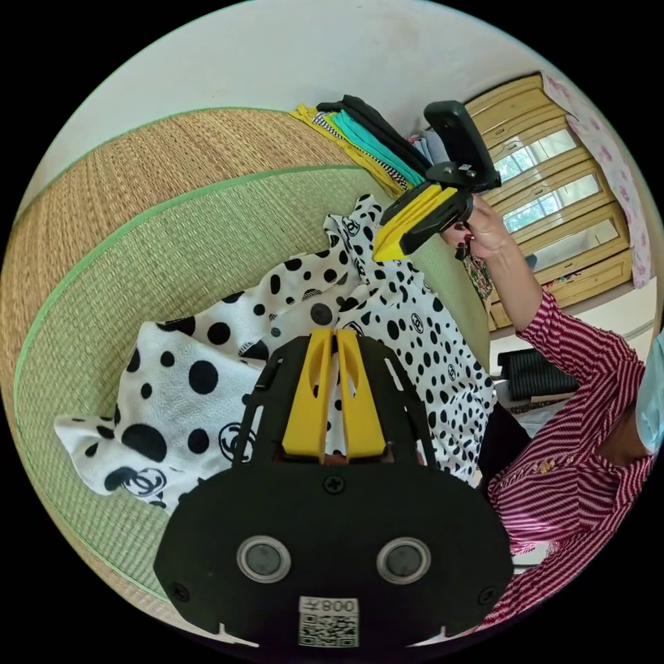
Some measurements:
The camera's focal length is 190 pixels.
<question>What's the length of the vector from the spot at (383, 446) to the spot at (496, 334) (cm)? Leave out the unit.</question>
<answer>233.8</answer>
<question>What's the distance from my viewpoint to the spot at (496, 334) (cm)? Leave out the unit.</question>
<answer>165.4</answer>
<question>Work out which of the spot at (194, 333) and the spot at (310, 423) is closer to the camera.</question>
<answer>spot at (310, 423)</answer>
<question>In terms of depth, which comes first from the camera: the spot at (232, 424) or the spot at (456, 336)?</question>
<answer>spot at (232, 424)</answer>
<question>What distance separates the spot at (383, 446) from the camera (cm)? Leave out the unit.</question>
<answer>6.2</answer>
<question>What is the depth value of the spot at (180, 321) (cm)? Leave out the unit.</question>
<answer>12.4</answer>
